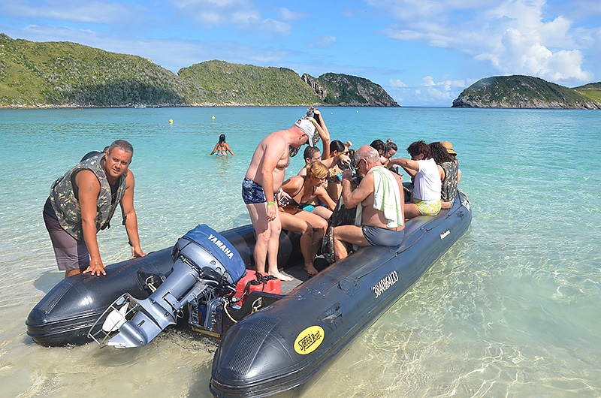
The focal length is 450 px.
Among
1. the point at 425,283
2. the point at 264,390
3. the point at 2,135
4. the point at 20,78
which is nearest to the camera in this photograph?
the point at 264,390

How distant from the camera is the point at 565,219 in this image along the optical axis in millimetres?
7000

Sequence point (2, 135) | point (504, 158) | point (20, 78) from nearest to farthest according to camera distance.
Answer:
point (504, 158) → point (2, 135) → point (20, 78)

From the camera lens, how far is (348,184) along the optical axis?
13.5 feet

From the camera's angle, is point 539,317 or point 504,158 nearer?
point 539,317

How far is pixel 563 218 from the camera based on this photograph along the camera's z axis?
7.04 metres

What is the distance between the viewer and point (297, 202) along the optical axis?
4.70 metres

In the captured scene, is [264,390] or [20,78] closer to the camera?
[264,390]

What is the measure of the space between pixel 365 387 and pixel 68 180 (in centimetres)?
259

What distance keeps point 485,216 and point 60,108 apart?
7858cm

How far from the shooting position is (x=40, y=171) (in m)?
11.1

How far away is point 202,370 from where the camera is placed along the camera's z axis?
10.3 ft

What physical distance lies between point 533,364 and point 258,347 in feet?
7.35

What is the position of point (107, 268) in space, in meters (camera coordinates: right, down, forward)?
(-1.51, 0.55, 3.51)

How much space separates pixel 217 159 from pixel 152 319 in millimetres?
11693

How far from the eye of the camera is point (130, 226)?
3.74 m

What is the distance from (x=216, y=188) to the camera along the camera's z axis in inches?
373

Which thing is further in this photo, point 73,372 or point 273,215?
point 273,215

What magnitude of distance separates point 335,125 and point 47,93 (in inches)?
2374

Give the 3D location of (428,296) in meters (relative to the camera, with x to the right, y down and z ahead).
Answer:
(1.28, 0.98, 4.48)

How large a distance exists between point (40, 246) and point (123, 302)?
133 inches

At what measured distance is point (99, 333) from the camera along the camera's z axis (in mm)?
3283

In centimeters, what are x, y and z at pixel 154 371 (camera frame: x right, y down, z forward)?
(-102, 120, 312)
